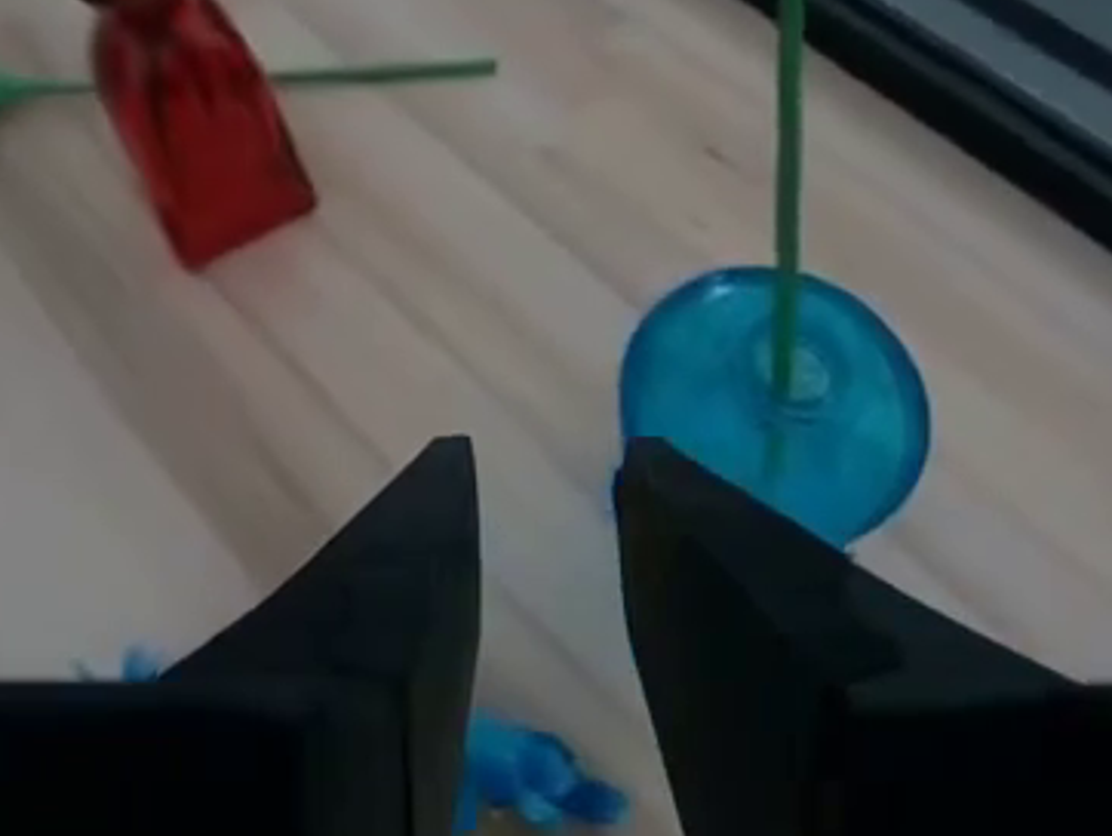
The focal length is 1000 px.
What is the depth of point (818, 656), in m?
0.061
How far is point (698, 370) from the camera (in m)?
0.224
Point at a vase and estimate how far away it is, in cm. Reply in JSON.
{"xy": [182, 81], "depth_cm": 28.9}
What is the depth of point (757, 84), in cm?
36.7
